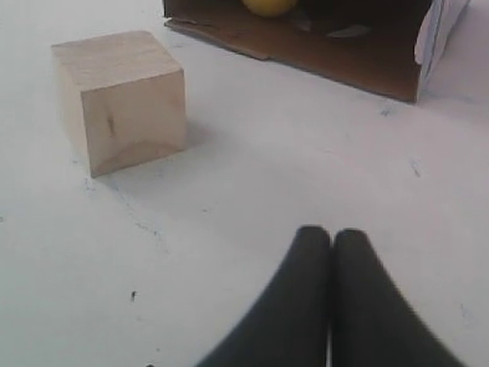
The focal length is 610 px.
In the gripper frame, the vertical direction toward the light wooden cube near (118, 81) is down.
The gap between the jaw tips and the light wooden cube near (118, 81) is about 26.9 cm.
